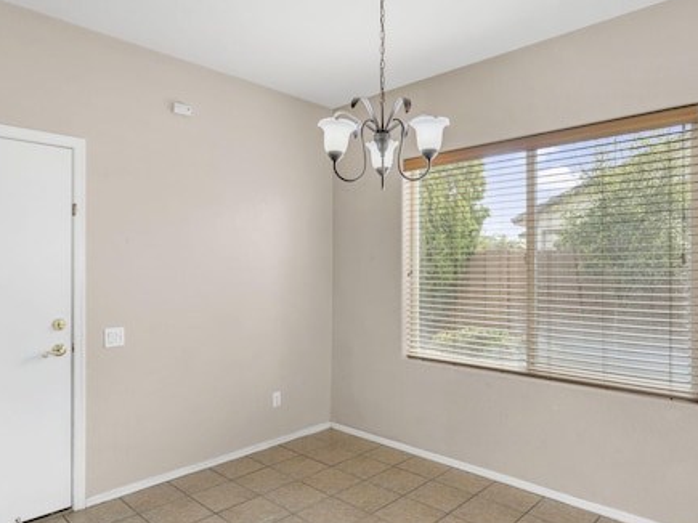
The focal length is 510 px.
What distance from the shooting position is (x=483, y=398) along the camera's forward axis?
3.46 metres

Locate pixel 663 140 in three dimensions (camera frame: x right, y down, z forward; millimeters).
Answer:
(1684, -649, 2830)

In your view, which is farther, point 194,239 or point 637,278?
point 194,239

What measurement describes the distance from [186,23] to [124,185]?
1.02 m

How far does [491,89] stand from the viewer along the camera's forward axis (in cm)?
344

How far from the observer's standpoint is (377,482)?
11.0ft

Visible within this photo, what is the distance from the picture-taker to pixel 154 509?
2929 mm

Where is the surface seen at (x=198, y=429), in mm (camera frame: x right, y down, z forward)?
(-1048, 1163, 3504)

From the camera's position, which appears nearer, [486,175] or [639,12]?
[639,12]

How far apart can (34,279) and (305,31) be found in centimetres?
209

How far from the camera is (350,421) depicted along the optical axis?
4.30 meters

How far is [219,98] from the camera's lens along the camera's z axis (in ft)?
11.9

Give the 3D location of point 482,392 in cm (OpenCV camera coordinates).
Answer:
(89, 88, 347)

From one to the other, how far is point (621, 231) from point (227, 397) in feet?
9.12

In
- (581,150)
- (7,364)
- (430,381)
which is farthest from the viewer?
(430,381)

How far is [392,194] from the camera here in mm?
4019

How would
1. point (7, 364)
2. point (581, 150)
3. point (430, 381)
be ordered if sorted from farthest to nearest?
point (430, 381), point (581, 150), point (7, 364)

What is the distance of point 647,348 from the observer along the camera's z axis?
287 centimetres

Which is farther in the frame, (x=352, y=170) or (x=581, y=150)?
(x=352, y=170)

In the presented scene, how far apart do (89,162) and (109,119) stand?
1.00 feet

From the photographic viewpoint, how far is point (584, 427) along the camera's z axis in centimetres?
302

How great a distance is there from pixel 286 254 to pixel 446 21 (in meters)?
2.05

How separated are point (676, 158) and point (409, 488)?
245cm
